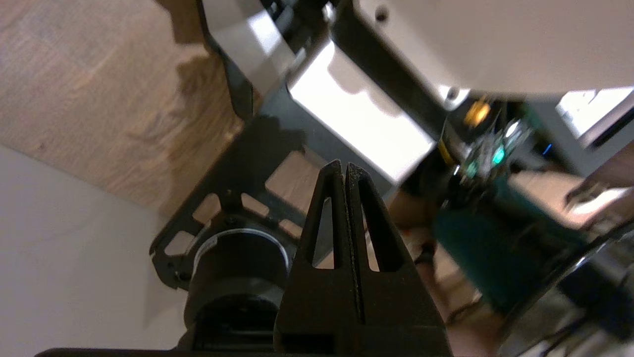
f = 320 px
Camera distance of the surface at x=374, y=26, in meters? 0.268 meters
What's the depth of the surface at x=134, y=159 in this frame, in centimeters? 81.5 centimeters
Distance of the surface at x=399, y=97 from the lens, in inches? 11.6 inches
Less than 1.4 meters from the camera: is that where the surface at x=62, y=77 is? yes
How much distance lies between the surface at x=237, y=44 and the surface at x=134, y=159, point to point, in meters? 0.497 meters
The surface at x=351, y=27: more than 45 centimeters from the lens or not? no
